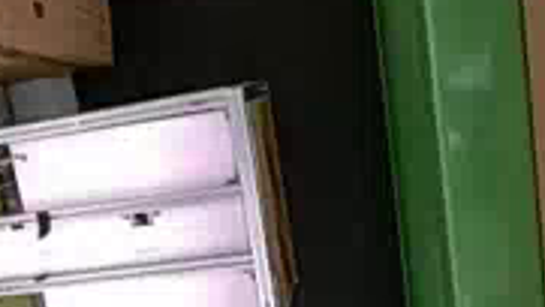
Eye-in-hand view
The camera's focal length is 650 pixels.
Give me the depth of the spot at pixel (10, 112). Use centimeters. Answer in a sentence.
The spot at pixel (10, 112) sits 120.5 centimeters from the camera.
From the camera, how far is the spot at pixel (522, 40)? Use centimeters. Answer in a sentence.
The estimated depth of the spot at pixel (522, 40) from the camera is 44.1 centimeters.
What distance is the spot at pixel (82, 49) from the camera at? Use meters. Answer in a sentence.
The camera sees the spot at pixel (82, 49) at a depth of 1.016 meters.
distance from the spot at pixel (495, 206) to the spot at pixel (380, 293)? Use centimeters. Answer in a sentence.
The Euclidean distance from the spot at pixel (495, 206) to the spot at pixel (380, 293) measures 86.6 centimeters.
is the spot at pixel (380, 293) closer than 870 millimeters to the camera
no
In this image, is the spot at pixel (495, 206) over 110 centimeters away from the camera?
no
